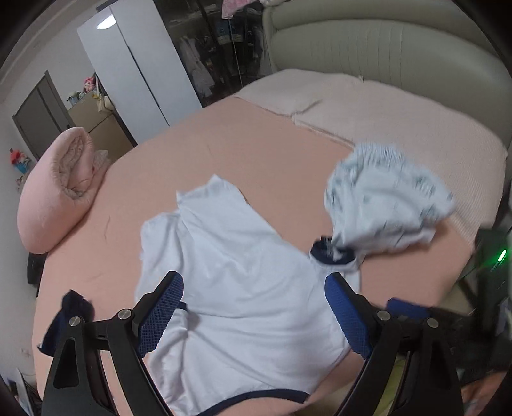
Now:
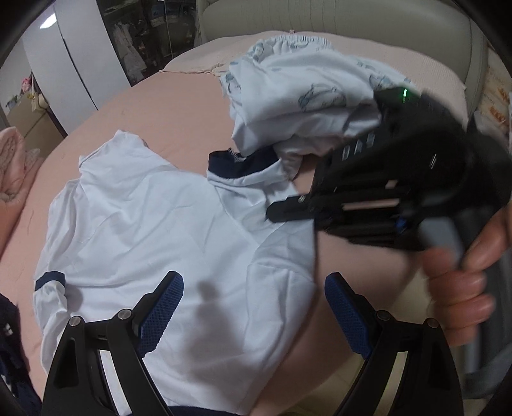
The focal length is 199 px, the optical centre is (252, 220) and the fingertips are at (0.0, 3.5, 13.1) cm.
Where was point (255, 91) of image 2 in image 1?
[352, 219]
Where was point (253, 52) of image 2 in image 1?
[351, 171]
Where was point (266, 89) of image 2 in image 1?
[359, 221]
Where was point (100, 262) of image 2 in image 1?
[222, 300]
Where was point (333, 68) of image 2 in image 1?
[401, 202]
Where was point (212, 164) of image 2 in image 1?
[315, 251]
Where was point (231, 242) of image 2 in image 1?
[322, 304]
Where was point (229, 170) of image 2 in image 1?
[325, 258]
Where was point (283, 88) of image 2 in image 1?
[369, 224]
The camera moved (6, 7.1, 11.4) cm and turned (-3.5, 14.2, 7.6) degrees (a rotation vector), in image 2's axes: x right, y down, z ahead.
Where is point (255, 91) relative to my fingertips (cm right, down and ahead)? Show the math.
In image 1: (352, 219)
Lens distortion: too large to triangulate
Depth ≈ 12.1 cm
Right of the camera ≈ 0.2 cm
Down from the camera ≈ -9.3 cm
Offset = (right, down, depth) − fingertips = (0.2, -9.3, 12.1) − (0.0, 3.5, 13.1) = (0.2, -12.8, -1.0) cm
Between the fingers? no
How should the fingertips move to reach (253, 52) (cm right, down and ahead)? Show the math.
In image 1: (351, 171)
Lens distortion: too large to triangulate
Depth ≈ 14.2 cm
Right of the camera ≈ 0.1 cm
Down from the camera ≈ -16.5 cm
Offset = (right, down, depth) − fingertips = (0.1, -16.5, 14.2) − (0.0, 3.5, 13.1) = (0.1, -20.0, 1.1) cm
Between the fingers? no
